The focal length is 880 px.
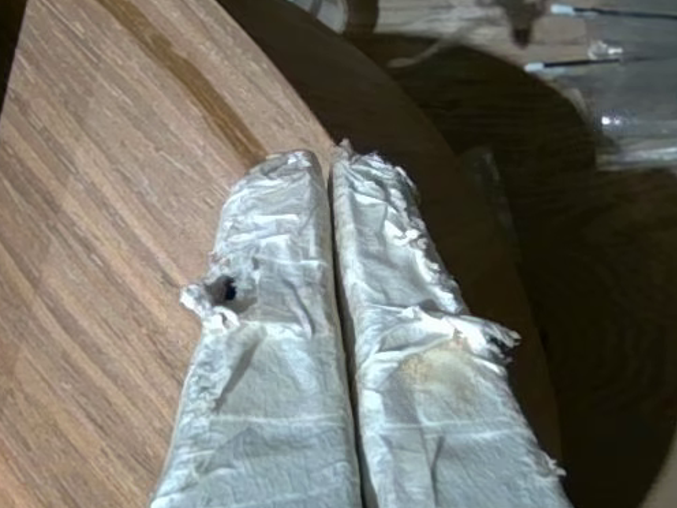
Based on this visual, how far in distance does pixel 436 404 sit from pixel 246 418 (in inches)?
0.70

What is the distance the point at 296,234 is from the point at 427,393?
0.03 m

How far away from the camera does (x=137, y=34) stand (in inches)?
6.35

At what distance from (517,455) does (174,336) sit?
10.0 cm

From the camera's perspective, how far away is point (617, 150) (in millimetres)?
697

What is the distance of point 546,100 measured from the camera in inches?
27.92

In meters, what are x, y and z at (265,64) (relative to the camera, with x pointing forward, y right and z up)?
(0.151, -0.013, 0.032)

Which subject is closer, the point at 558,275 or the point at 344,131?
the point at 344,131

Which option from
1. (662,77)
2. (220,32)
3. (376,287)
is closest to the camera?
(376,287)

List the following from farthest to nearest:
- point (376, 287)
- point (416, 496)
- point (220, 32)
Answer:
point (220, 32)
point (376, 287)
point (416, 496)

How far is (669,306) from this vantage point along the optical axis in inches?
28.07

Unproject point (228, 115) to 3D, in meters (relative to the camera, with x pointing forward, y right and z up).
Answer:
(0.156, -0.020, 0.025)

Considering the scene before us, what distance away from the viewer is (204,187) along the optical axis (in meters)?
0.16

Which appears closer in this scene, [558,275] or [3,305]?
[3,305]

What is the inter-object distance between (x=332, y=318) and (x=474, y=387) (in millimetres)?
16

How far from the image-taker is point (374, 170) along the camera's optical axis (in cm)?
11.5

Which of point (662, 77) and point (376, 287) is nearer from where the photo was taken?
point (376, 287)

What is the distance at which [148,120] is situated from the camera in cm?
16.4

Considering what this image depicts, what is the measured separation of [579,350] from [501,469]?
0.68 meters

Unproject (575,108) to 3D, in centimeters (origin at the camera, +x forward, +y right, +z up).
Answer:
(70.3, 18.0, 11.2)

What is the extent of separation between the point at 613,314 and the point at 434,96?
224mm

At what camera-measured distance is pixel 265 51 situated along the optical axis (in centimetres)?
15.2

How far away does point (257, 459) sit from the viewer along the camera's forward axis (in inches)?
3.04
